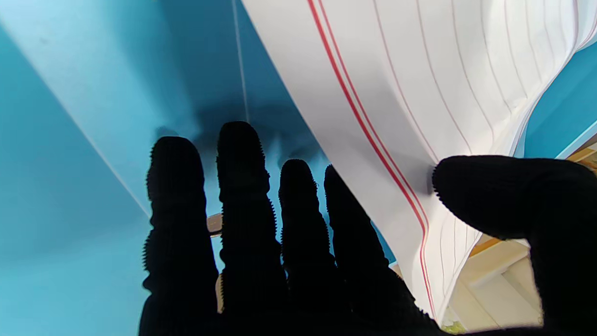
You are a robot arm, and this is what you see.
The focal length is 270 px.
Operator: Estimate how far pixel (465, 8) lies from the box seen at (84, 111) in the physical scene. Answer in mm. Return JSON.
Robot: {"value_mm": 143}
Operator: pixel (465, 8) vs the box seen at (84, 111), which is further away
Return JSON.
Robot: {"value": "pixel (465, 8)"}
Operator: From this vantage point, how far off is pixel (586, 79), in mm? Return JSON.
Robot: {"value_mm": 160}
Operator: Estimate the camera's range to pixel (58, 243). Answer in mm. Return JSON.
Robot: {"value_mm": 116}
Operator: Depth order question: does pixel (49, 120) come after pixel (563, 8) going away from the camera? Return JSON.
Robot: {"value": false}
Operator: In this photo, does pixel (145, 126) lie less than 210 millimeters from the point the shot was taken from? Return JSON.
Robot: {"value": true}
